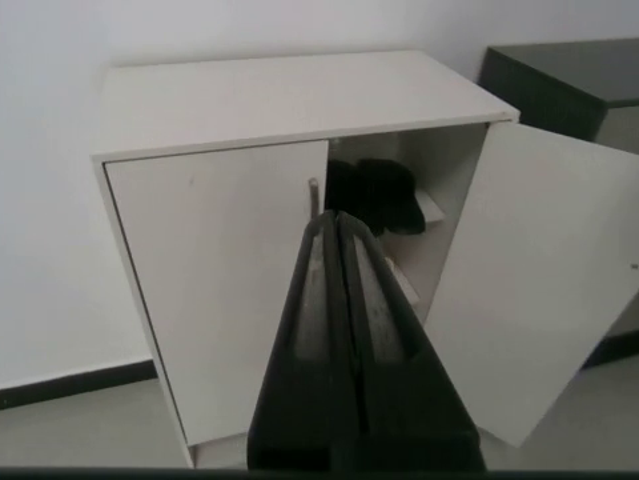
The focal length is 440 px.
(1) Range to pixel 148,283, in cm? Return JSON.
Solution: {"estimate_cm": 56.1}
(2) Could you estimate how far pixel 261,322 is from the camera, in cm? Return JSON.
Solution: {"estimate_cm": 69.0}
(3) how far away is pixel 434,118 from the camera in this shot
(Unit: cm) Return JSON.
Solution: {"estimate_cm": 55.4}
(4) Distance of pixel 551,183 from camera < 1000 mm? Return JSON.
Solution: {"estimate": true}
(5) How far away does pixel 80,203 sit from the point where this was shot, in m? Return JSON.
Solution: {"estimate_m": 0.781}
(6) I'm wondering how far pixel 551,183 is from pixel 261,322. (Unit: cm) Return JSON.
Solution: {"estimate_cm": 46.5}
